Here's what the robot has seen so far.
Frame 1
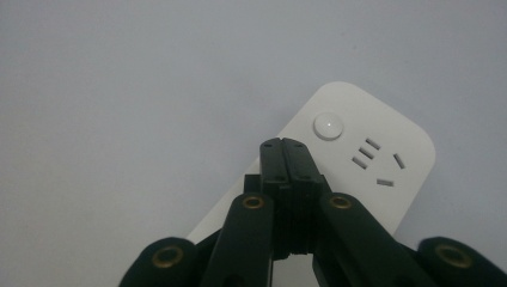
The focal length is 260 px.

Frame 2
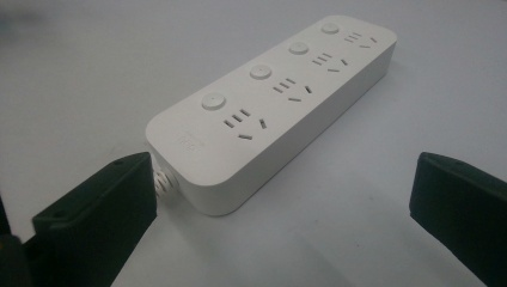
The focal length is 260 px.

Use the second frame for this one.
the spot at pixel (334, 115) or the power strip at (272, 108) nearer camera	the power strip at (272, 108)
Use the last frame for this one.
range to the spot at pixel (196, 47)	0.267 meters
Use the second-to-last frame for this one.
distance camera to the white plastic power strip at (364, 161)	0.121 meters
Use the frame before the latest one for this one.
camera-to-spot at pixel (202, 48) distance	0.187 meters
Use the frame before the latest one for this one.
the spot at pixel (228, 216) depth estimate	0.065 meters
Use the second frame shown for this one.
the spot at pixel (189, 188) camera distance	0.130 meters
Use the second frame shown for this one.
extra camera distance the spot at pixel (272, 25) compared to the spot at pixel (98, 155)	0.112 meters
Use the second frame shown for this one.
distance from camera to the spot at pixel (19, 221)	0.147 meters
